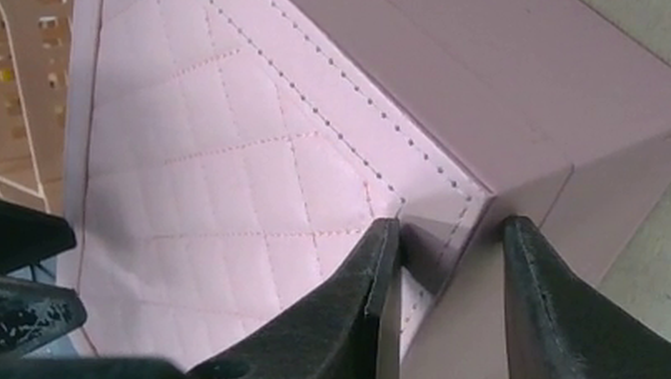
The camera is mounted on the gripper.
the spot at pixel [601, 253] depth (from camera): 20.6 centimetres
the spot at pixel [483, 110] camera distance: 15.0 centimetres
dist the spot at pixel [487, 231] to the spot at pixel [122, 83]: 14.2 centimetres
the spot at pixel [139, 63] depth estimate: 22.5 centimetres
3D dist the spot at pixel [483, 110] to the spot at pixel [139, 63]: 11.7 centimetres
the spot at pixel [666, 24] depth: 19.6 centimetres
